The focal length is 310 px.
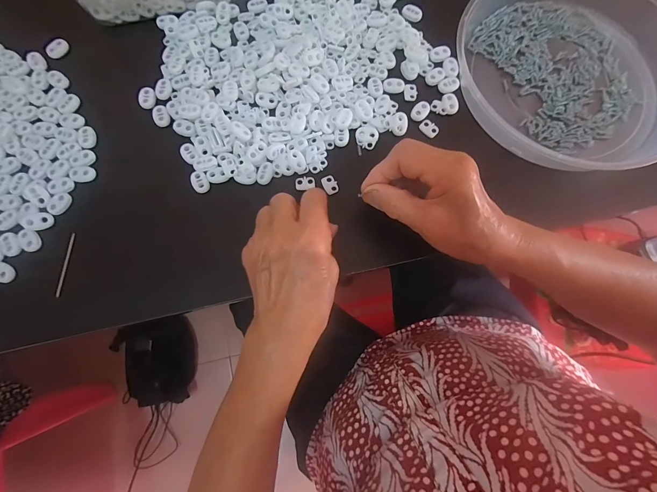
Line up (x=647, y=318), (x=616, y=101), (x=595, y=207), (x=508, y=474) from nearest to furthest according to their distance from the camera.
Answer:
(x=508, y=474), (x=647, y=318), (x=616, y=101), (x=595, y=207)

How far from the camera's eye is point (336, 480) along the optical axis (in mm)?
300

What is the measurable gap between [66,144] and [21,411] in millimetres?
751

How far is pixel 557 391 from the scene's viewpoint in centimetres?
21.8

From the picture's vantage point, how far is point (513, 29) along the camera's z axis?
34.4 centimetres

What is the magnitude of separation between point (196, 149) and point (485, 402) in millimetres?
340

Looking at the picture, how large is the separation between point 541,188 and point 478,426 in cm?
48.0

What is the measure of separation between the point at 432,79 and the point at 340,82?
0.098m

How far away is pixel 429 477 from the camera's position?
0.214 meters

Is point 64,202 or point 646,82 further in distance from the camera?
point 646,82

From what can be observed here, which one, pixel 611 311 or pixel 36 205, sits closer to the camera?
pixel 611 311

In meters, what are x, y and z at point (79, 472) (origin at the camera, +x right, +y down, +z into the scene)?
(-0.956, 0.873, 1.191)

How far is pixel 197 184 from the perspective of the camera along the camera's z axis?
0.969 ft

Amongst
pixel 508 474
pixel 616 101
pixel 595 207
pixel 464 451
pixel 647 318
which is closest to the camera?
pixel 508 474

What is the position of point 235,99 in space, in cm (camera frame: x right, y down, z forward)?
(-9.4, -14.8, 31.4)

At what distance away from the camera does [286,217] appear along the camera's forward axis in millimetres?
232

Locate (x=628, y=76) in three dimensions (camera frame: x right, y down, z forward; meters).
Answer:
(0.317, -0.180, 0.327)

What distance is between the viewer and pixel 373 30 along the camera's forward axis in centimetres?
33.5

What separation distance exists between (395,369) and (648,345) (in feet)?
0.703

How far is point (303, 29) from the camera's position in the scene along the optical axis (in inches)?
13.10

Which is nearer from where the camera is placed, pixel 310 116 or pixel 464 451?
pixel 464 451

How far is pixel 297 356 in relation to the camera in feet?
0.711

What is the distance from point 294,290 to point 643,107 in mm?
407
